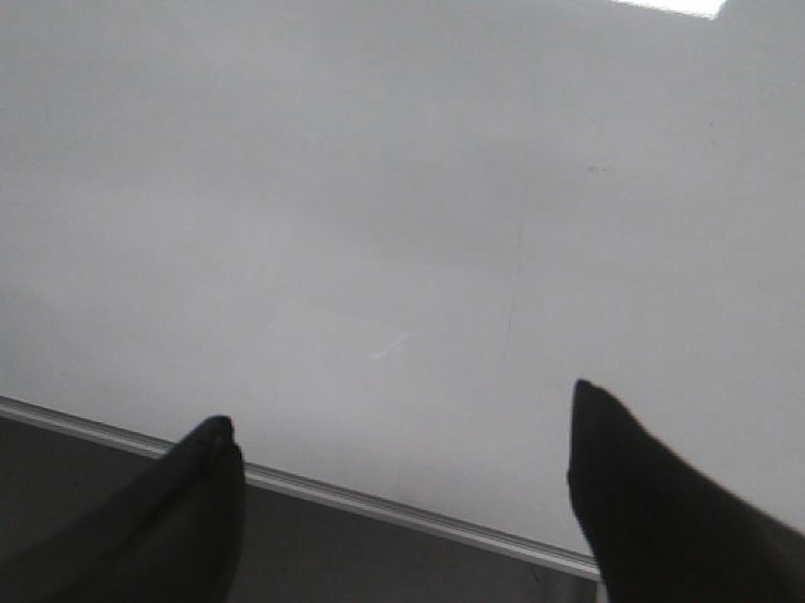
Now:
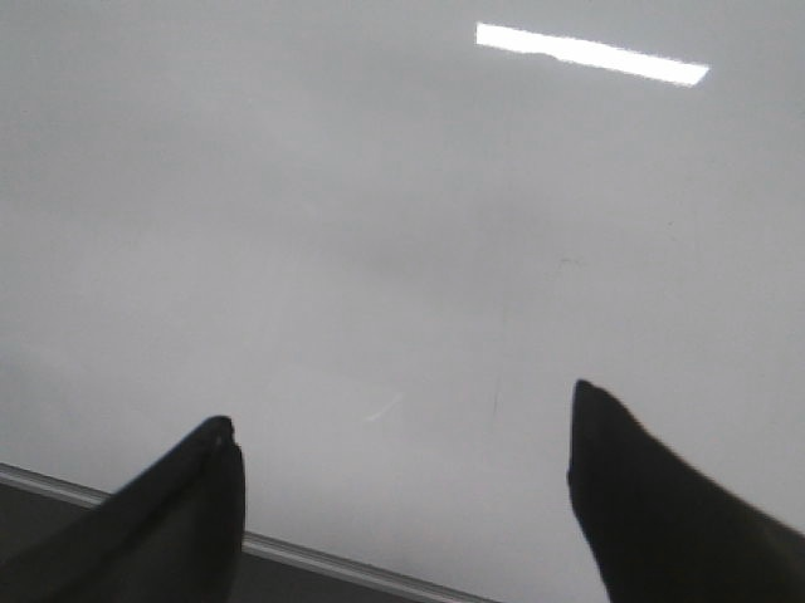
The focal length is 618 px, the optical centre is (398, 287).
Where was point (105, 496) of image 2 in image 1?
[100, 427]
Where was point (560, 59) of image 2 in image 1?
out of view
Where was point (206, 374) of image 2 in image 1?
[200, 299]
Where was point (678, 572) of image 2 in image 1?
on the gripper
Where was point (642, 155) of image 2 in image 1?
[685, 42]
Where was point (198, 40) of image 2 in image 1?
out of view
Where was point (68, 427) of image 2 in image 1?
[58, 355]
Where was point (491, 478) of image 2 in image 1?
[503, 407]
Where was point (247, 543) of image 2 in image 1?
[248, 474]
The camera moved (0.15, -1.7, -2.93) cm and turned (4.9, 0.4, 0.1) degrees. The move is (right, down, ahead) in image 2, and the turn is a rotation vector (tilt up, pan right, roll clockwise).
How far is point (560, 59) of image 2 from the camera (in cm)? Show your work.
In image 1: out of view, so can't triangulate
Estimated depth ≈ 30.3 cm
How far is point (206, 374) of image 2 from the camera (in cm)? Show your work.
In image 1: (200, 299)
Lens distortion: small
Corrected for the turn = (200, 299) rotated by (-4.9, -0.4, -0.1) degrees = (194, 353)
Shift in y = 353 - 374 = -21 px
Pixels from centre = 353 - 287 = 66 px
Depth = (focal length * move down - pixels from centre * move ahead) / shift = (618 * (-1.7) - 66 * (-2.93)) / (-21) = (-1050.6 - (-193.38)) / (-21) = -857.22 / (-21) = 40.8 cm
